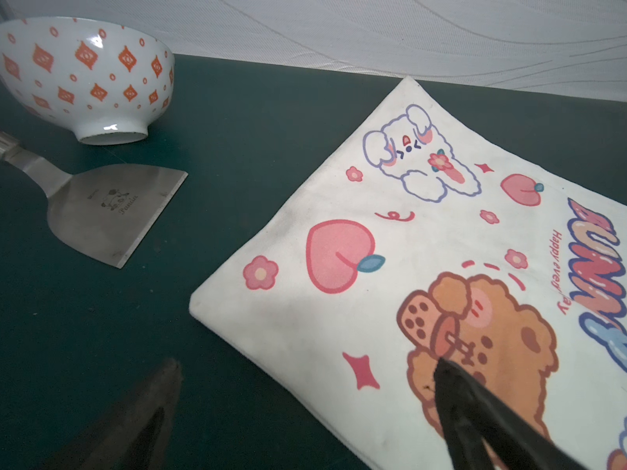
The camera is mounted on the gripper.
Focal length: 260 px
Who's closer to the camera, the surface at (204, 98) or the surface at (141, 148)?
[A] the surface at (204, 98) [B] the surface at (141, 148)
B
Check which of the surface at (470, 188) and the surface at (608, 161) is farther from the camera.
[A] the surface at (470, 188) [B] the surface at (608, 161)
B
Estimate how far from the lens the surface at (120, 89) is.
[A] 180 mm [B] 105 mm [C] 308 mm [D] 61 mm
A
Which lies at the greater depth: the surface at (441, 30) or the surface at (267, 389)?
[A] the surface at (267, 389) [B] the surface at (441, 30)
B
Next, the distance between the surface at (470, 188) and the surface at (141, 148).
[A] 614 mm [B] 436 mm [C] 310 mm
C
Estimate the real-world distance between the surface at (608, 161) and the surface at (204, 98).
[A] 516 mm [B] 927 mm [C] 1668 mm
A
